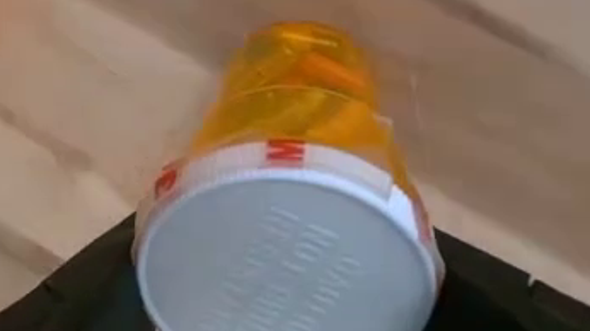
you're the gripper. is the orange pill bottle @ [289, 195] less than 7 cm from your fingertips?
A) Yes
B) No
A) Yes
